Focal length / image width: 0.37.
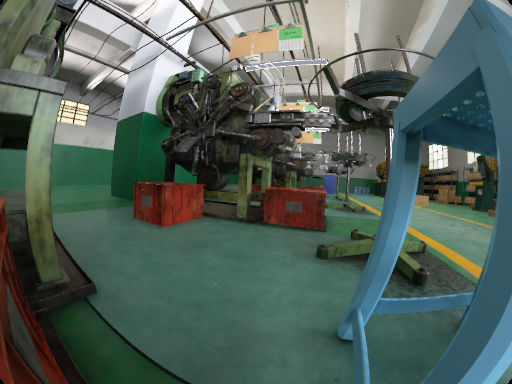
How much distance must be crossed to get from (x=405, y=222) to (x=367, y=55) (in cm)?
727.8

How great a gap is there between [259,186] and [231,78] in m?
1.636

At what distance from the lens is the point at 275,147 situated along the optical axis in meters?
1.441

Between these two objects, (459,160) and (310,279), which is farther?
(459,160)

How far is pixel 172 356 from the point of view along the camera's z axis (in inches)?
8.73

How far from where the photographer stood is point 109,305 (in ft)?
0.988

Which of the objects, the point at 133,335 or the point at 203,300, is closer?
the point at 133,335

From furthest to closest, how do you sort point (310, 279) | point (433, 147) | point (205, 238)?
point (433, 147)
point (205, 238)
point (310, 279)

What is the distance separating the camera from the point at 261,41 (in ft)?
4.427

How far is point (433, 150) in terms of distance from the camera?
7.996 meters

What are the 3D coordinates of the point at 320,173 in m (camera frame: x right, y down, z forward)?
(4.543, -1.303, 12.884)

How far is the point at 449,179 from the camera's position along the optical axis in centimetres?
595.2

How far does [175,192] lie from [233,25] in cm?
518.4

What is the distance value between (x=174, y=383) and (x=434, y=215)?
346.3cm

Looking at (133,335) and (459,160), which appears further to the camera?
(459,160)

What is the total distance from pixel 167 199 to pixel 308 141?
4513mm

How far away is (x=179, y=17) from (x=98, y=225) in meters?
3.178

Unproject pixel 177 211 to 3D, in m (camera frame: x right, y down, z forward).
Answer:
(-0.514, 0.128, 1.174)

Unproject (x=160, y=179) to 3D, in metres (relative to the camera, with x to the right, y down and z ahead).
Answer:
(-1.281, -0.168, 2.339)

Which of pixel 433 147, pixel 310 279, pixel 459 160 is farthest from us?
pixel 433 147

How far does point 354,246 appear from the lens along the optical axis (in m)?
0.721

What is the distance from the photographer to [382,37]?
11.206 ft

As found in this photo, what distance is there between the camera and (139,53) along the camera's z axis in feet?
6.786
